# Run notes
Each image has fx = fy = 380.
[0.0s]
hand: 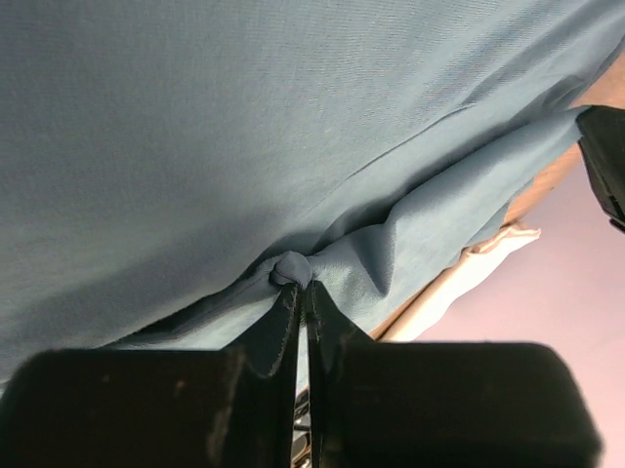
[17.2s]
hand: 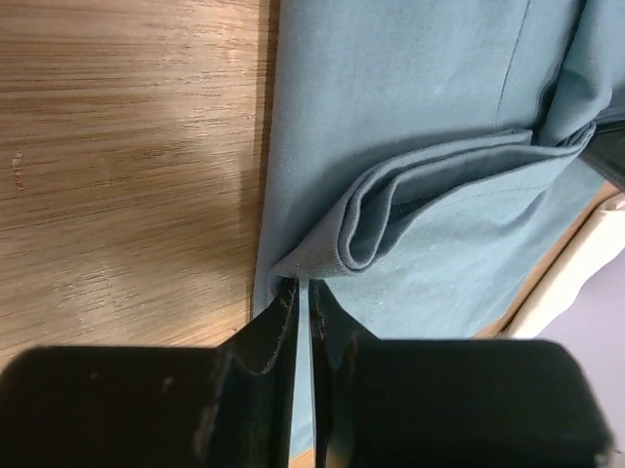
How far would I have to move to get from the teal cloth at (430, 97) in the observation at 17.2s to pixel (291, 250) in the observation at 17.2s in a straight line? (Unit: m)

0.072 m

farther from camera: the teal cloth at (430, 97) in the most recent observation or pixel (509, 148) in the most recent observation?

Pixel (509, 148) in the most recent observation

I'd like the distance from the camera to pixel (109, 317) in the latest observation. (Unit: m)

0.112 m

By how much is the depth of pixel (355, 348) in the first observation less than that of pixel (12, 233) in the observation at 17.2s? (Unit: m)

0.048 m

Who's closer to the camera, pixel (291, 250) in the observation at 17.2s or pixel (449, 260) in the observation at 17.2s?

Pixel (291, 250) in the observation at 17.2s

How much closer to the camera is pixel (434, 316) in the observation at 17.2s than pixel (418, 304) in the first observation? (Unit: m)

0.278 m

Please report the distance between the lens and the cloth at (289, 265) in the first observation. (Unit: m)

0.141 m

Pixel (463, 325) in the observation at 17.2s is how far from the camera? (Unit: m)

0.275 m

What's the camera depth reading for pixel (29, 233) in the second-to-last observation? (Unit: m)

0.077 m

